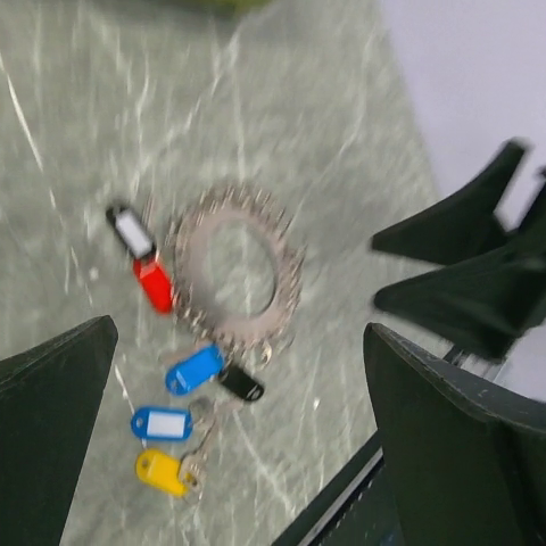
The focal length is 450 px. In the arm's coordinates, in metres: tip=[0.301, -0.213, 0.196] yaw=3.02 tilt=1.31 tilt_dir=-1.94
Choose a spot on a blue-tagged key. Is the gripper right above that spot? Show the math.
Blue-tagged key: pixel (154, 423)
Where the gripper would land: (53, 372)
Gap right in the image: about 0.073 m
Gap up in the image: about -0.029 m
Image right, in the arm's axes = (cos(yaw), sin(yaw)) = (cos(3.02), sin(3.02)) = (-0.993, 0.121)
Image up, in the arm's axes = (-sin(yaw), cos(yaw)) = (-0.121, -0.993)
Move = gap right * image right + gap up * image up = 0.073 * (-0.993, 0.121) + (-0.029) * (-0.121, -0.993) = (-0.069, 0.038) m
Goal = tip + move = (0.301, -0.213) + (-0.069, 0.038) = (0.232, -0.175) m
Length of the move = sqrt((-0.069)^2 + 0.038^2) = 0.079 m
Lined up (within 0.02 m)? 0.079 >= 0.02, so no
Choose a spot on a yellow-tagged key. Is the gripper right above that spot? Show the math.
Yellow-tagged key: pixel (156, 466)
Where the gripper would land: (53, 372)
Gap right in the image: about 0.078 m
Gap up in the image: about -0.058 m
Image right, in the arm's axes = (cos(yaw), sin(yaw)) = (cos(3.02), sin(3.02)) = (-0.993, 0.121)
Image up, in the arm's axes = (-sin(yaw), cos(yaw)) = (-0.121, -0.993)
Move = gap right * image right + gap up * image up = 0.078 * (-0.993, 0.121) + (-0.058) * (-0.121, -0.993) = (-0.070, 0.067) m
Goal = tip + move = (0.301, -0.213) + (-0.070, 0.067) = (0.231, -0.146) m
Length of the move = sqrt((-0.070)^2 + 0.067^2) = 0.097 m
Lined up (within 0.02 m)? 0.097 >= 0.02, so no
